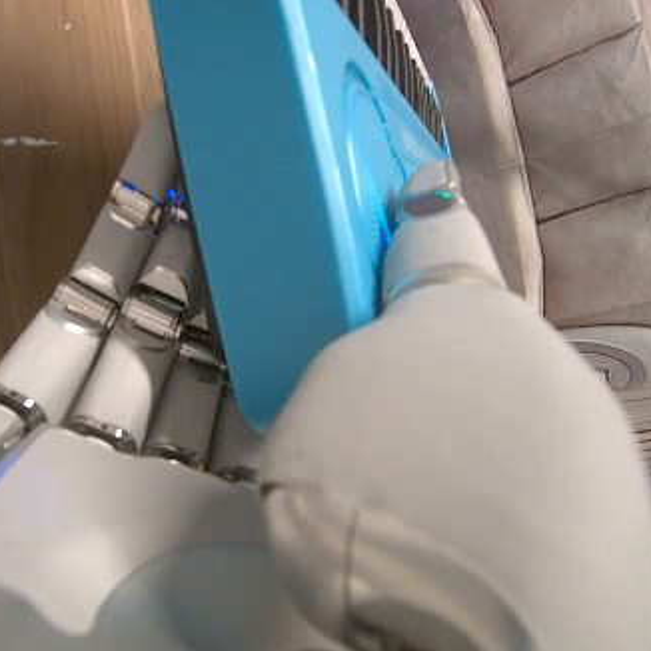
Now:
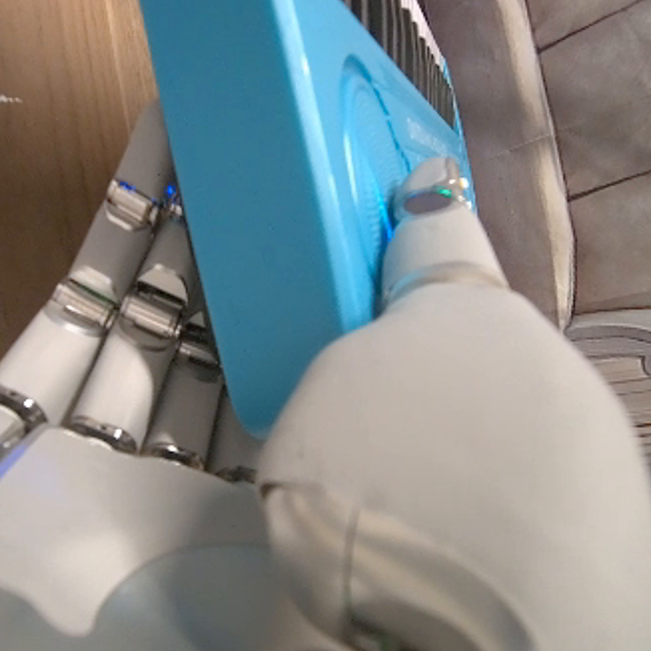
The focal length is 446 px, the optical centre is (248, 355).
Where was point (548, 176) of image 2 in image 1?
[518, 201]
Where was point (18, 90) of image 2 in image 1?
[55, 134]
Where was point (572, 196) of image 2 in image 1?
[540, 220]
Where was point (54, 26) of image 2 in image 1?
[85, 72]
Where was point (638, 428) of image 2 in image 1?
hidden
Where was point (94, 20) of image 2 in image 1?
[119, 65]
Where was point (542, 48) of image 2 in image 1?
[512, 82]
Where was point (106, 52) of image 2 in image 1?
[129, 94]
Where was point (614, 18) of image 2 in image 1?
[576, 58]
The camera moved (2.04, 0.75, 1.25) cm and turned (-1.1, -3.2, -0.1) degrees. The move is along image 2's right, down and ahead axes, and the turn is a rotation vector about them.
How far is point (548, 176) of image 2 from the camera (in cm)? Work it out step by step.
Same point in image 1: (518, 201)
Lens distortion: small, but non-square pixels can throw off triangulation
Estimated depth ~ 64.7 cm
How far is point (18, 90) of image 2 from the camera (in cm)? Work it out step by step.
Same point in image 1: (55, 134)
Lens distortion: small, but non-square pixels can throw off triangulation
Estimated depth ~ 17.5 cm
